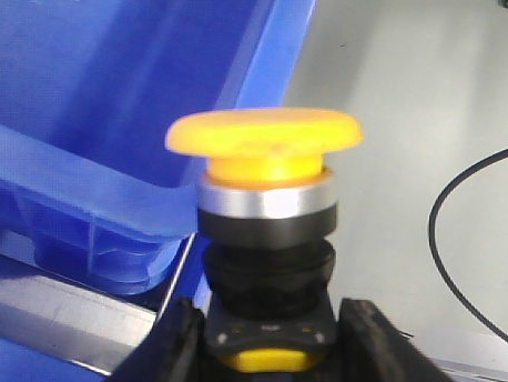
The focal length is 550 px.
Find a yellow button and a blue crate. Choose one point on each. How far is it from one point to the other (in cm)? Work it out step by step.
Yellow button: pixel (256, 149), depth ≈ 9.7 cm
Blue crate: pixel (53, 78), depth ≈ 33.6 cm
Difference across the image ≈ 14.8 cm
Depth difference = 33.6 − 9.7 = 23.9 cm
Straight-line distance = √(difference across the image² + depth difference²) = √(14.8² + 23.9²) = 28.1 cm
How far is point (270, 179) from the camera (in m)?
0.103
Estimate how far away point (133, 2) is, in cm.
36.9
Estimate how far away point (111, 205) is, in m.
0.155
